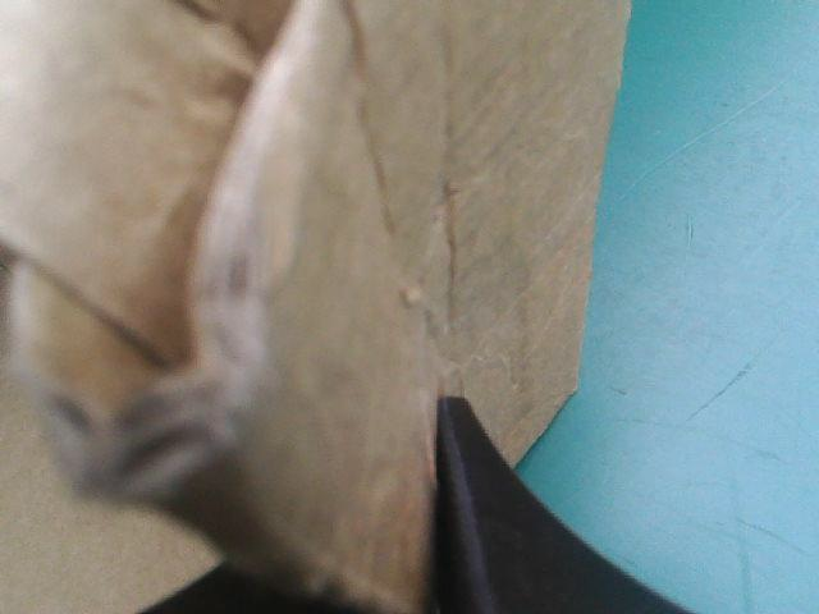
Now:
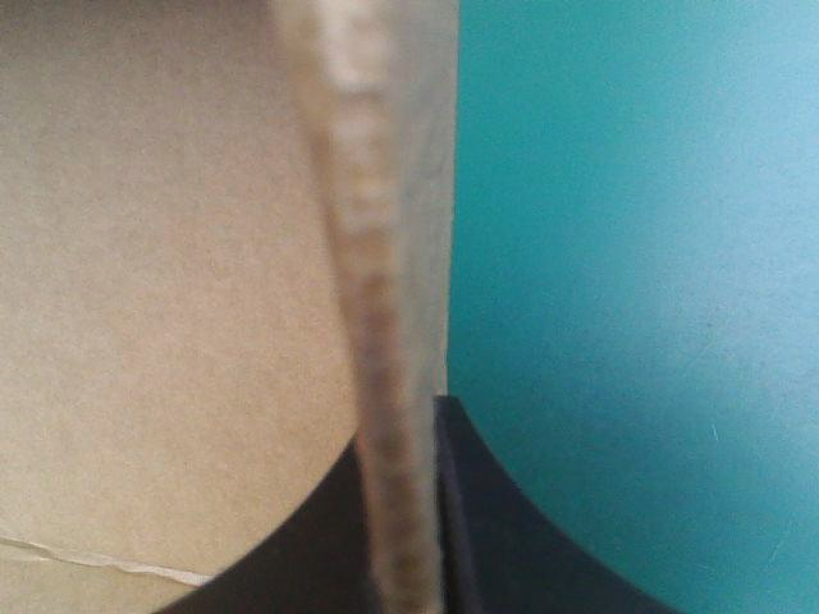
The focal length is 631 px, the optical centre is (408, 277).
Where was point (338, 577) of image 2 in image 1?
on the gripper
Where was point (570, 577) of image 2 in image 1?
on the gripper
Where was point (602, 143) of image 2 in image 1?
out of view
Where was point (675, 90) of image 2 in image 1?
out of view
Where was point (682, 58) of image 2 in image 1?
out of view
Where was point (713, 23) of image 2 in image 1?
out of view
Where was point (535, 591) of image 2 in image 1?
on the gripper
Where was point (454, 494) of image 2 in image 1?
on the gripper
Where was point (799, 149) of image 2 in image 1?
out of view
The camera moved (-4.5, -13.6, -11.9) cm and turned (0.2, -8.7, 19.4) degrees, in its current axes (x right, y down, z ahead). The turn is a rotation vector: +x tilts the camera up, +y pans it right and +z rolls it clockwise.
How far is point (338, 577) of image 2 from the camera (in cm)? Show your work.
In image 1: it moves with the camera, so can't triangulate
Depth ≈ 6.5 cm
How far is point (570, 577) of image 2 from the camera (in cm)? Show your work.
In image 1: it moves with the camera, so can't triangulate
Depth ≈ 6.6 cm
